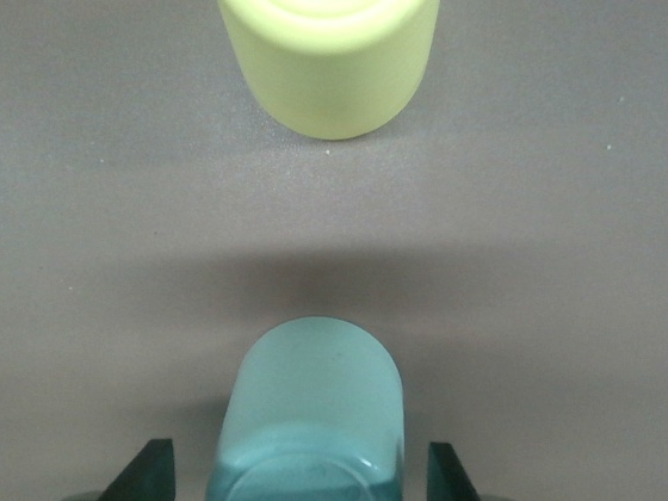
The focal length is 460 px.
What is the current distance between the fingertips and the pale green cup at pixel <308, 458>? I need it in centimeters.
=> 4.6 cm.
